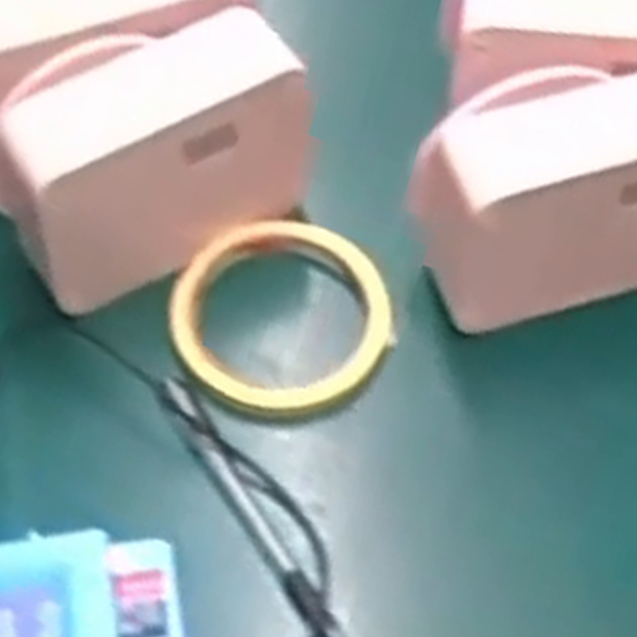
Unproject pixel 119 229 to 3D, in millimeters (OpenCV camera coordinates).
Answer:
(-84, -37, 628)

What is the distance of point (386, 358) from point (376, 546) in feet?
0.285

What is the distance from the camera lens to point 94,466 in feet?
2.060

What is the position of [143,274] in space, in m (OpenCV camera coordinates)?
(-0.077, -0.019, 0.661)

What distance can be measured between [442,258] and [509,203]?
54mm

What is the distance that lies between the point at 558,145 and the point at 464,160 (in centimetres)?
3.8

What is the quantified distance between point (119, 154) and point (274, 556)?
0.561 ft

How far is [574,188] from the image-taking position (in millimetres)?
588

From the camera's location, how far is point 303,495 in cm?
61.1

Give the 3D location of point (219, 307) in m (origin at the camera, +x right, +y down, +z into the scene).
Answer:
(-0.045, -0.005, 0.683)

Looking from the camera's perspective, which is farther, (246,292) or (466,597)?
(246,292)

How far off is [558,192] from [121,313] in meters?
0.193

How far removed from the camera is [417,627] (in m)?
0.594

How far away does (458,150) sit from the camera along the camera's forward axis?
59.0 centimetres

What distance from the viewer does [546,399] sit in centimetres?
66.0

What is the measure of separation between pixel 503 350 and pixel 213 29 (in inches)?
7.43

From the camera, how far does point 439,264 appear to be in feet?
2.074

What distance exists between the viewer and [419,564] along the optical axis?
61.0 cm

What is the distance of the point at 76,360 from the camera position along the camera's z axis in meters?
0.621
